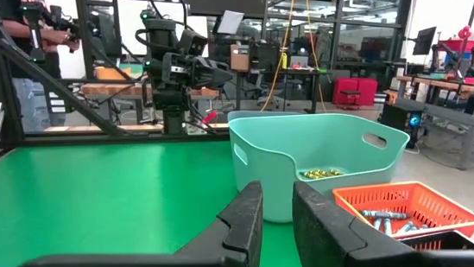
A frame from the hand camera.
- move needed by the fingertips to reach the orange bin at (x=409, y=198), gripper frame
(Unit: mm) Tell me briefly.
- 224 mm to the right, 164 mm down and 278 mm forward.
